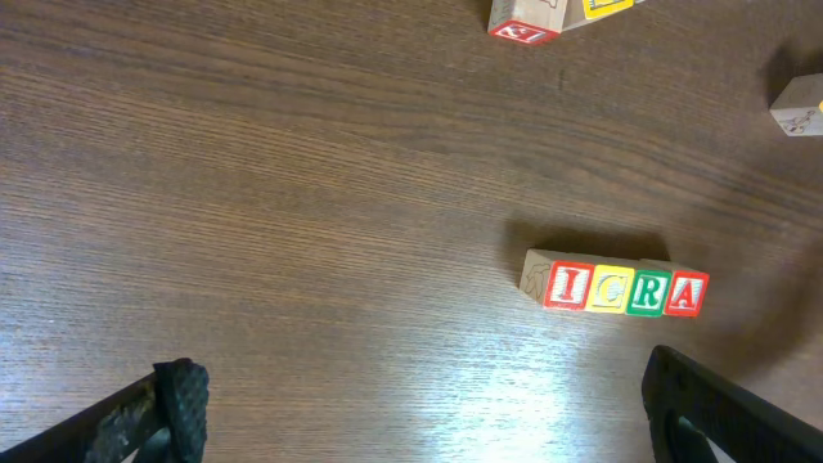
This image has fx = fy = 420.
My fingers vs the cube located at (x=689, y=281): how far apart, left to right in cm?
Right by 18.3 cm.
Does reaching the block located at (x=795, y=109) mean moving the hand left or right?
Right.
Is the cube located at (x=689, y=281) beyond where the jaws end up after a 30 cm advance along their pointing direction?
Nope.
